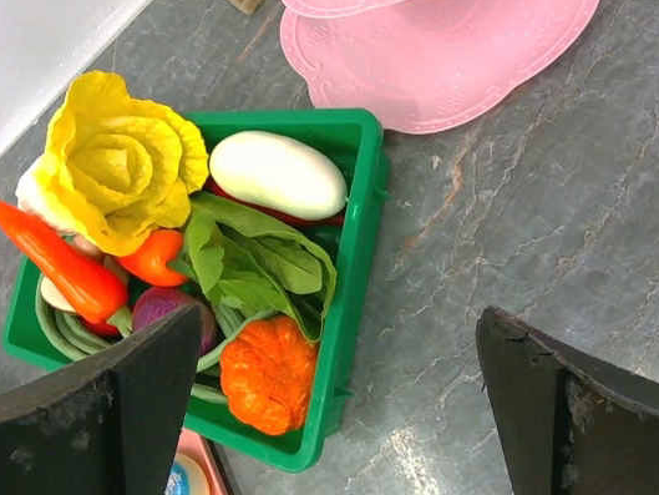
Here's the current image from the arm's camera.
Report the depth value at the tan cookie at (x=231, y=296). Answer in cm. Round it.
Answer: I don't see a tan cookie.
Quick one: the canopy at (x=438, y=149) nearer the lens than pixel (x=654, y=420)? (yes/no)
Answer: This photo doesn't show any canopy.
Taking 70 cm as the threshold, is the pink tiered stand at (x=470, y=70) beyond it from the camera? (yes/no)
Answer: No.
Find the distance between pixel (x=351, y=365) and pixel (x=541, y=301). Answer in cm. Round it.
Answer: Approx. 14 cm.
